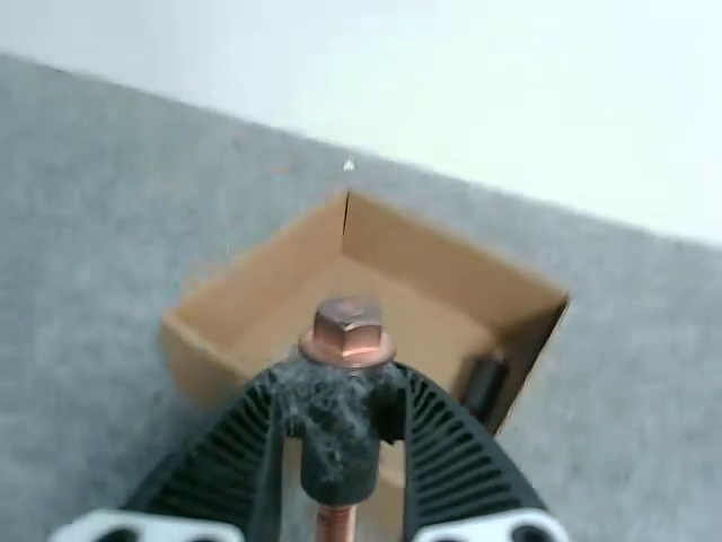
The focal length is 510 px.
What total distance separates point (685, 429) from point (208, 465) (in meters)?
0.28

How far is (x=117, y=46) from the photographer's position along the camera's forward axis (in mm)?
507

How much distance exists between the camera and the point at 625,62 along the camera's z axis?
36.4cm

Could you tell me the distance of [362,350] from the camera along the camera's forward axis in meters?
0.11

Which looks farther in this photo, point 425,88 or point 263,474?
point 425,88

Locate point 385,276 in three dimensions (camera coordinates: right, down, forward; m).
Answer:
(0.008, 0.003, 0.348)

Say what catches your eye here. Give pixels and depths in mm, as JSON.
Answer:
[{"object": "cardboard box", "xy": [220, 328], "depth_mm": 278}, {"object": "black sleeve", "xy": [333, 442], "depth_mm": 104}, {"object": "copper bolt", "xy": [348, 330], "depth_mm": 102}]

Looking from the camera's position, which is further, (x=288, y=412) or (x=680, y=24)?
(x=680, y=24)

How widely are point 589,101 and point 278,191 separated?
25.2 centimetres

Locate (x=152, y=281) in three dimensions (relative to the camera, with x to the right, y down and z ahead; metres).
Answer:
(-0.140, 0.006, 0.324)

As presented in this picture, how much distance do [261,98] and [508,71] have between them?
0.23 meters

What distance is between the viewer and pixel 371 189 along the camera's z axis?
432mm

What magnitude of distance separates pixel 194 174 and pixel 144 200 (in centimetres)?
5.0

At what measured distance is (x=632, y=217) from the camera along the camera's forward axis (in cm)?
42.8

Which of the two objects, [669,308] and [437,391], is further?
[669,308]

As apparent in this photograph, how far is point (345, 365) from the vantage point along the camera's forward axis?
0.10 meters

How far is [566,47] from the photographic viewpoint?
1.219 ft

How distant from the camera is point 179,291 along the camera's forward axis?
32.0 cm
